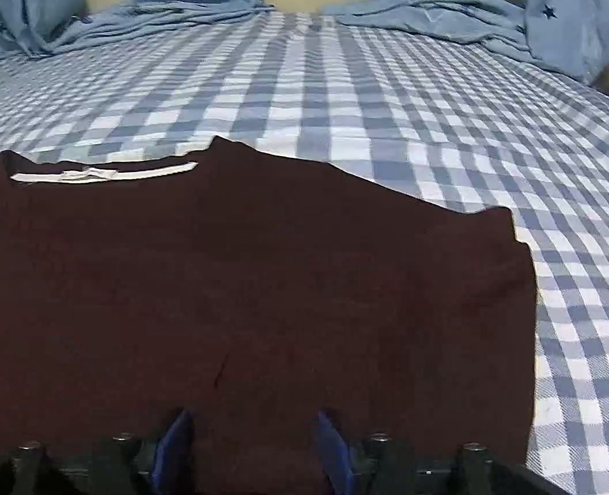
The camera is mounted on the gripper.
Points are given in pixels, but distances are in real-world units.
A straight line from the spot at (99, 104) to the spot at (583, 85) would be 808 millimetres long.
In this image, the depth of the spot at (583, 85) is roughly 647 millimetres.
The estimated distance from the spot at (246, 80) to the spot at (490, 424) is 481 millimetres.
